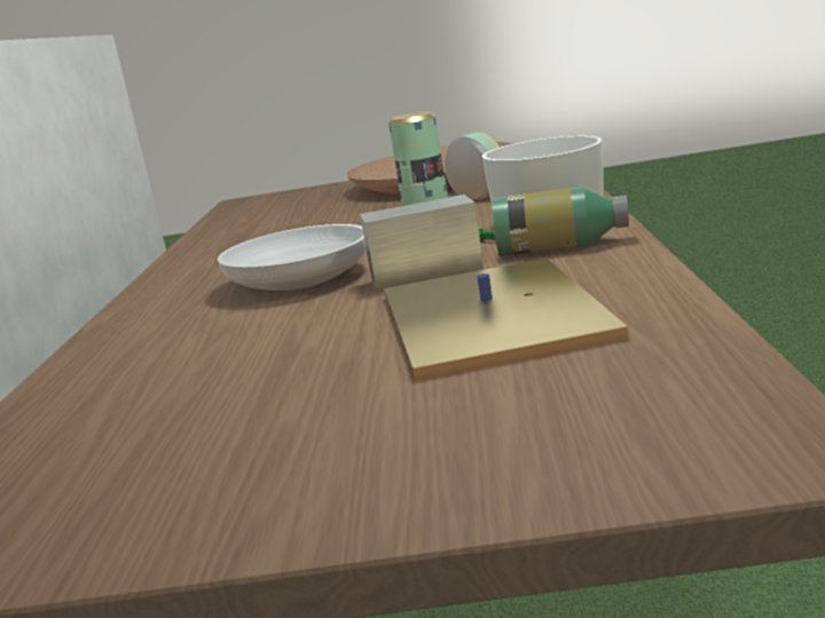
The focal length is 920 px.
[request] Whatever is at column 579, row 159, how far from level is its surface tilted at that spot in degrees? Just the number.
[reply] 89
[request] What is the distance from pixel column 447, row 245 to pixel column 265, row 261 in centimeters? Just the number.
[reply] 23.1
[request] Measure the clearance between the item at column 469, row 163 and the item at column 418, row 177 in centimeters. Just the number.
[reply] 10.5
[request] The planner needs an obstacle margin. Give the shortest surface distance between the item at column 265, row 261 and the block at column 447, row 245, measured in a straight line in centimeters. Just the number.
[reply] 1.2
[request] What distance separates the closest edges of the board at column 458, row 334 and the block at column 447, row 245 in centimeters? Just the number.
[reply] 2.4
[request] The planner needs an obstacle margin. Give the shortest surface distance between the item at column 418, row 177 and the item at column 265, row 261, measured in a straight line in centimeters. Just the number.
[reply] 8.5
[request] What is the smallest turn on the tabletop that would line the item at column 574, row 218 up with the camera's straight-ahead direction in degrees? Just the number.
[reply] 79
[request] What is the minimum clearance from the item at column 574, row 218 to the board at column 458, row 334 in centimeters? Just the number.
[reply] 3.8
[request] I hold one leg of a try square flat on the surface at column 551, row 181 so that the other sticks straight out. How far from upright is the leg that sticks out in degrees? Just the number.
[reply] 87
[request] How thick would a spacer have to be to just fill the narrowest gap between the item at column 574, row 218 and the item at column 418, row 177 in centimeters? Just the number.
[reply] 11.8
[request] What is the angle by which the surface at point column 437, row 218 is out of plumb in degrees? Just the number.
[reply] 0
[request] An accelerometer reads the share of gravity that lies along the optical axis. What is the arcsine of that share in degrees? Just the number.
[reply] 17
